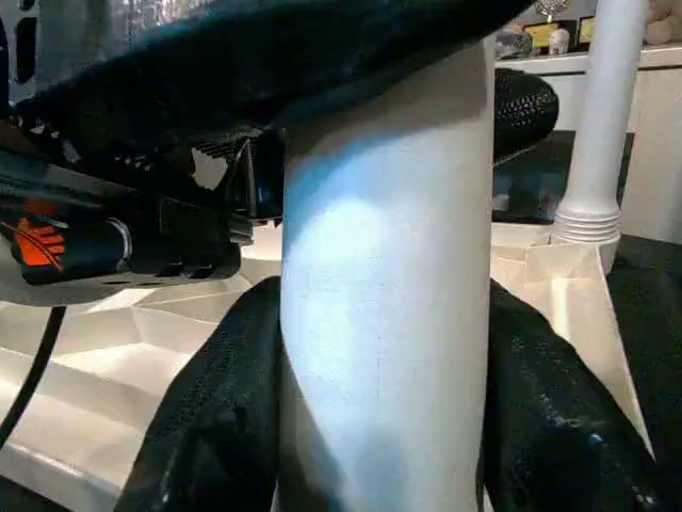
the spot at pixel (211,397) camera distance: 6.4 cm
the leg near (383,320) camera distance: 7.1 cm
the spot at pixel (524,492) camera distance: 6.6 cm
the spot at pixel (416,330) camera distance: 7.1 cm
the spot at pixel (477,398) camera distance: 7.7 cm
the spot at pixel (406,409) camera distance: 7.2 cm
